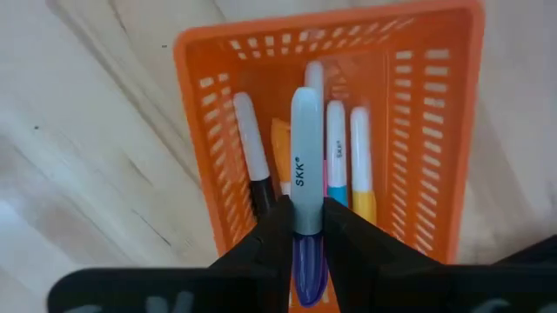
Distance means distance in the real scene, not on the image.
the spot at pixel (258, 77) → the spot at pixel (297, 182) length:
0.085 m
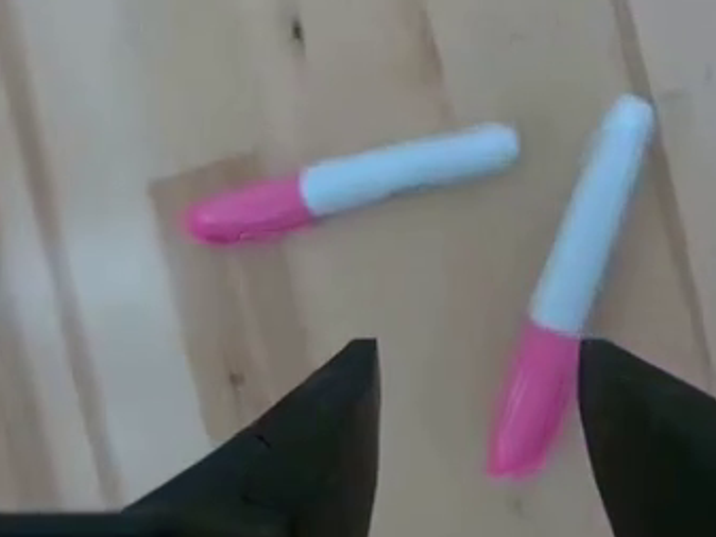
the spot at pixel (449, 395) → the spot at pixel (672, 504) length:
0.095 m
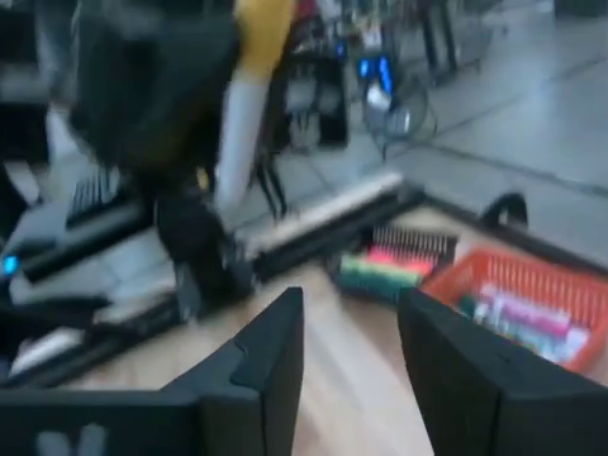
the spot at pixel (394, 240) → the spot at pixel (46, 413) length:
0.548 m
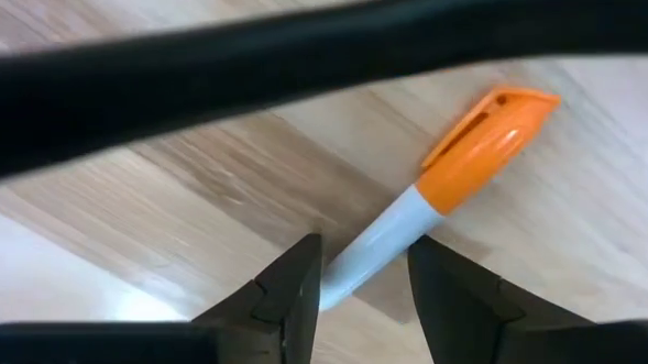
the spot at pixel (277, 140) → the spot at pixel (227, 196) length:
0.022 m
